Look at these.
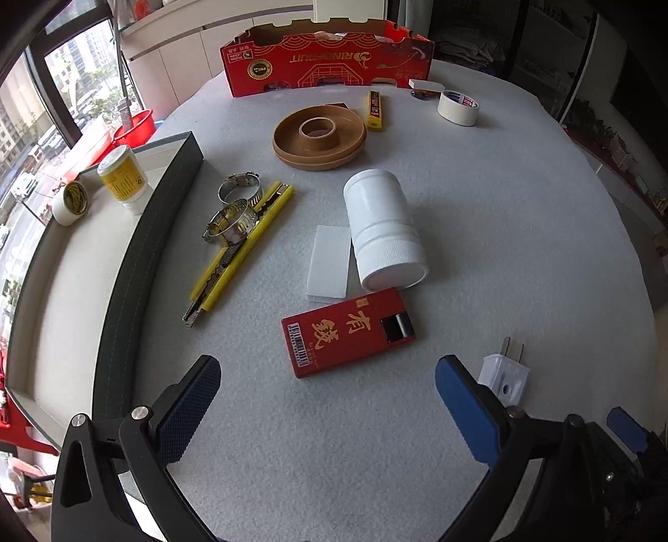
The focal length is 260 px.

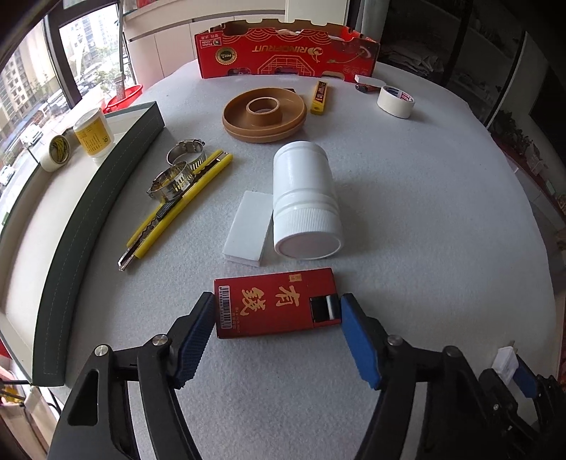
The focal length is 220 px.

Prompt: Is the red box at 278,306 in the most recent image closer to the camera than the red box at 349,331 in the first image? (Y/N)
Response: Y

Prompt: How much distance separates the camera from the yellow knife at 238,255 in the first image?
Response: roughly 0.159 m

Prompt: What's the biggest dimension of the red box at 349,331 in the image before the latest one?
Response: roughly 0.068 m

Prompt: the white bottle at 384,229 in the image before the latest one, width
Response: roughly 0.036 m

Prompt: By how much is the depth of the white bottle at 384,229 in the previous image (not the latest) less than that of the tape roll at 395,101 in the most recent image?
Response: 0.084 m

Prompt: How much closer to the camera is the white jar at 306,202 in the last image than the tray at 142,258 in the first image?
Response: 0.032 m

